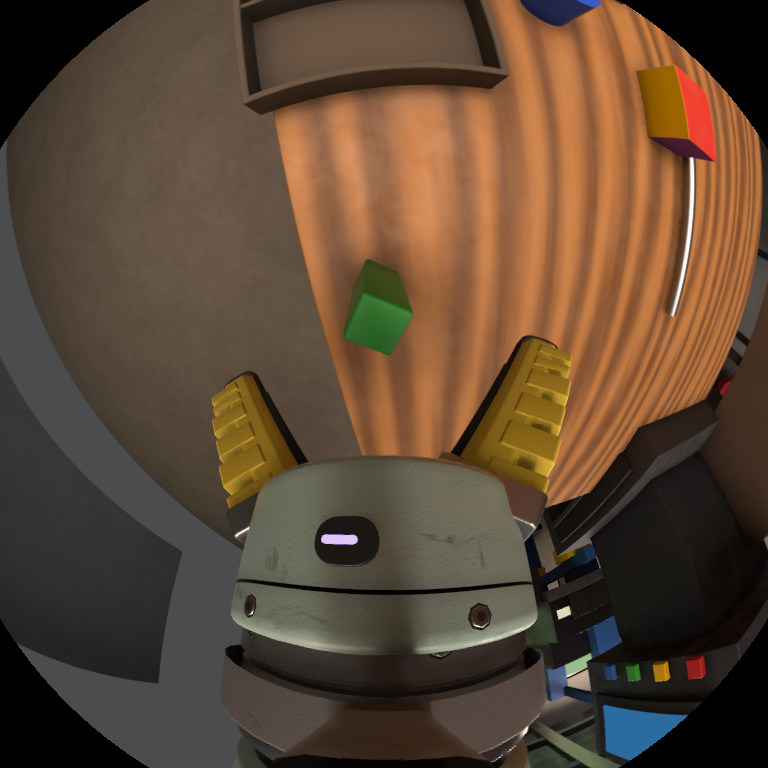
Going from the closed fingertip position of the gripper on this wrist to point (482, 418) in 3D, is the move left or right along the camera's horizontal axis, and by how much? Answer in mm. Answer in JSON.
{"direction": "right", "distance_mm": 27}

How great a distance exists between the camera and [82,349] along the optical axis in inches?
42.62

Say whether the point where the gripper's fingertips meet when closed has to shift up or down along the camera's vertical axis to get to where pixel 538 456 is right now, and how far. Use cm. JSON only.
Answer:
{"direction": "down", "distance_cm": 1.9}

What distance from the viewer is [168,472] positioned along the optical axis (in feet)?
6.406

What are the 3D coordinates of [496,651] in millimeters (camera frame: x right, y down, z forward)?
(17, 41, 24)

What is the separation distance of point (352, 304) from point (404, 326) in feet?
0.126

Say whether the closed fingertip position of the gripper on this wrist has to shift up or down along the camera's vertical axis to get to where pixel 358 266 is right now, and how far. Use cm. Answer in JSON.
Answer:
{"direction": "up", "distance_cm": 9.4}

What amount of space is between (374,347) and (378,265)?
8.4 centimetres

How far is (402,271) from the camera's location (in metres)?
0.210

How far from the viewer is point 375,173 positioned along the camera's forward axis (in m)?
0.159

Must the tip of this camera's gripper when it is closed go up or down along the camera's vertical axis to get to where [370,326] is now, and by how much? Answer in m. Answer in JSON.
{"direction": "up", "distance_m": 0.029}

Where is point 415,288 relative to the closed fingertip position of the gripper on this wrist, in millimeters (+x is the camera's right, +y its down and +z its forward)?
(26, -79, 101)

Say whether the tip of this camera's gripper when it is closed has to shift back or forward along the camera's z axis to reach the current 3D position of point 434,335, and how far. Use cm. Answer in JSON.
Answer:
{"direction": "forward", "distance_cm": 13.0}

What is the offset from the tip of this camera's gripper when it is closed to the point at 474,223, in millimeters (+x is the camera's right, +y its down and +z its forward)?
(72, -128, 66)

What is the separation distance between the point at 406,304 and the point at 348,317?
34 millimetres

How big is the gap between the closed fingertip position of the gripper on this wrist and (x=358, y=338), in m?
0.040

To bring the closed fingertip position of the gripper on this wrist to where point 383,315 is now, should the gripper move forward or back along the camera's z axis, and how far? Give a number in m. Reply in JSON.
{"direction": "forward", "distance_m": 0.021}

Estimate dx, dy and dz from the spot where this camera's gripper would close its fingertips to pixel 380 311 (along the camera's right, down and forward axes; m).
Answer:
(-0.003, -0.036, 0.019)

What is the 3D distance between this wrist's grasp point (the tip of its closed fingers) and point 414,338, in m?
0.140

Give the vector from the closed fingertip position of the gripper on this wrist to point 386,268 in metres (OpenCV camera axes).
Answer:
(0.001, -0.088, 0.081)
